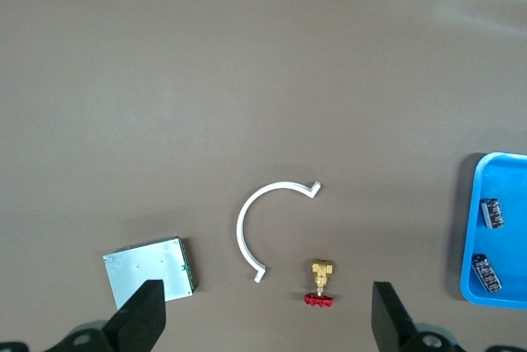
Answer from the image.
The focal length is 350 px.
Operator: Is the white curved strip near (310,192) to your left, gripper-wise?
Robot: no
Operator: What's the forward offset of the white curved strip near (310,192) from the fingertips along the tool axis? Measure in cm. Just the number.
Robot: 42.7
